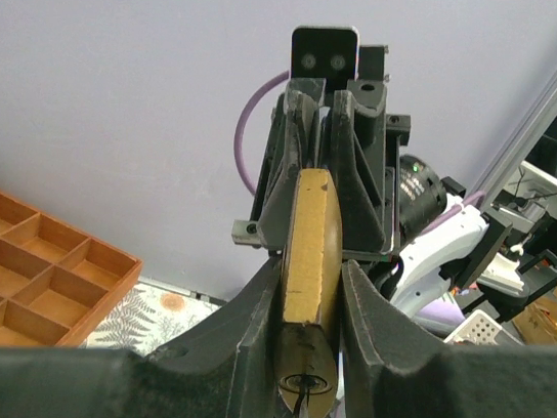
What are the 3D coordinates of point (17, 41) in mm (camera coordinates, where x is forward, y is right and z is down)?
(626, -351, -227)

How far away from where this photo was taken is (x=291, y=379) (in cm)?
11.5

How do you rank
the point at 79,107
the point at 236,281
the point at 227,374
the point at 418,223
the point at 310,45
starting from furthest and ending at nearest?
the point at 236,281, the point at 79,107, the point at 418,223, the point at 310,45, the point at 227,374

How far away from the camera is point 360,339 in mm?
83

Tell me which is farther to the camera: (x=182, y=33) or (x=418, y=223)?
(x=182, y=33)

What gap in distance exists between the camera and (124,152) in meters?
0.71

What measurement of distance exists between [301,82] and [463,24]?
1.665ft

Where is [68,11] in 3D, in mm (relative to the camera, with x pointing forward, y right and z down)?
(610, -278, -262)

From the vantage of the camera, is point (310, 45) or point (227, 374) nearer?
point (227, 374)

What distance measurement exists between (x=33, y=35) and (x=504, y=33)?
2.206ft

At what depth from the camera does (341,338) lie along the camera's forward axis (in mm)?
119

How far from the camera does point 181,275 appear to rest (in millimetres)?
823

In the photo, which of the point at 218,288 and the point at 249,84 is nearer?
the point at 249,84

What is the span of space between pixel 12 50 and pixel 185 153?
264 millimetres

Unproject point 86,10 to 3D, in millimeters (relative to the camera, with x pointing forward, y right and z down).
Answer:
(609, -254, -264)

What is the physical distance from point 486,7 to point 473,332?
2.221ft

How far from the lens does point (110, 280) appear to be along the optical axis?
698 mm

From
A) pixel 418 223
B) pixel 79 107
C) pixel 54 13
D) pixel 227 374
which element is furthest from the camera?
pixel 79 107

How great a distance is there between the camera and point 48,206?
2.450 ft

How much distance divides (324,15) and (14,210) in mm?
548

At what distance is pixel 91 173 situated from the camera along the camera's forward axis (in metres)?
0.72

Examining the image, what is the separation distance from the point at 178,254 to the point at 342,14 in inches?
18.96

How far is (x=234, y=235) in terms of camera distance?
8.46 inches
